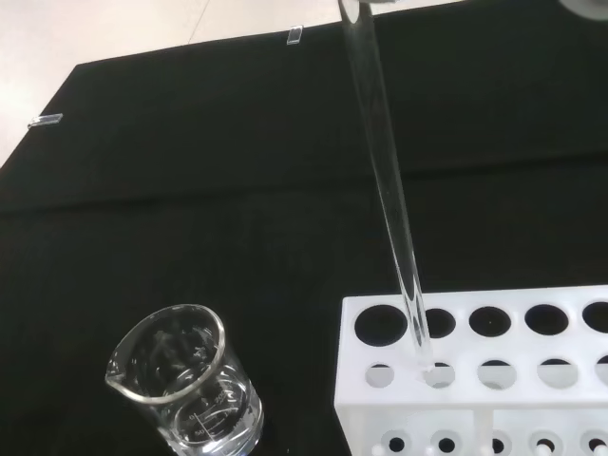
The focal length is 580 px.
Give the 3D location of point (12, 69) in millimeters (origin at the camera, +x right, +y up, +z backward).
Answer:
(-571, 310, -1138)

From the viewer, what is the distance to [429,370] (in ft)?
1.005

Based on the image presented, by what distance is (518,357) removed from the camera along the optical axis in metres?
0.301

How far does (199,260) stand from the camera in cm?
53.1

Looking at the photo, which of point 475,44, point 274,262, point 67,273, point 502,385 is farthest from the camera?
point 475,44

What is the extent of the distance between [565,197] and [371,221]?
0.161 m

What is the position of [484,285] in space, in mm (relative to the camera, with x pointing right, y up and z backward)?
(135, -43, -440)

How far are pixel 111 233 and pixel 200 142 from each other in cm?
15.2

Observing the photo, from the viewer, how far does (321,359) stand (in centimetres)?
42.6

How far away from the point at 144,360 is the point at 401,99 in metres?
0.410

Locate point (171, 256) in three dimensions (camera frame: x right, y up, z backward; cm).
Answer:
(-12.7, -2.6, -54.4)

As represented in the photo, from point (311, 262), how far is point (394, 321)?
0.166 meters

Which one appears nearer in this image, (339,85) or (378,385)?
(378,385)

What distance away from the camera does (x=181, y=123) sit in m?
0.710

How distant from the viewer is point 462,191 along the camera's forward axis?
517 mm

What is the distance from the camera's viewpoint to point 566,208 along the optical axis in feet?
1.560

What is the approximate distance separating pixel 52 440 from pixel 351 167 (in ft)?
1.145

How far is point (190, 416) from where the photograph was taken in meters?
0.337

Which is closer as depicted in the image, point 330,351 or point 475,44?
point 330,351

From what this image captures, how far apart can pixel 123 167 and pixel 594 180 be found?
486 millimetres

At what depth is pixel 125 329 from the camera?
0.492m

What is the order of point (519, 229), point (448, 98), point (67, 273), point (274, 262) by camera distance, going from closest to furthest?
point (519, 229) < point (274, 262) < point (67, 273) < point (448, 98)
